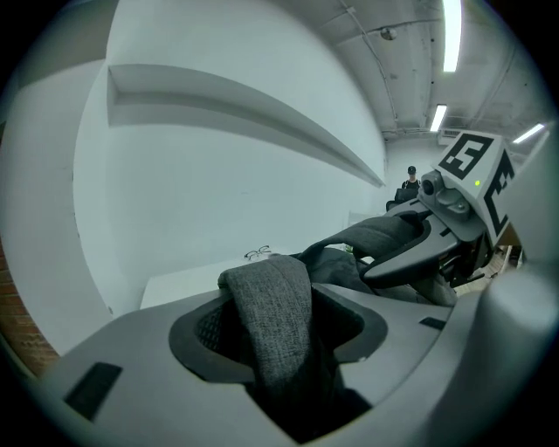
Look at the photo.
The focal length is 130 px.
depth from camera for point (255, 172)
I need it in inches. 26.4
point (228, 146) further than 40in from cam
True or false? false
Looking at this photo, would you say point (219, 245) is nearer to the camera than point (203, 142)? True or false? false
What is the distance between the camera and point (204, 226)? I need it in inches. 21.6
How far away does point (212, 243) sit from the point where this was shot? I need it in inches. 23.1
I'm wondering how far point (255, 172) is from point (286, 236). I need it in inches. 18.7
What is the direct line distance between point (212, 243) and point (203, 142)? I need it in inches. 18.0
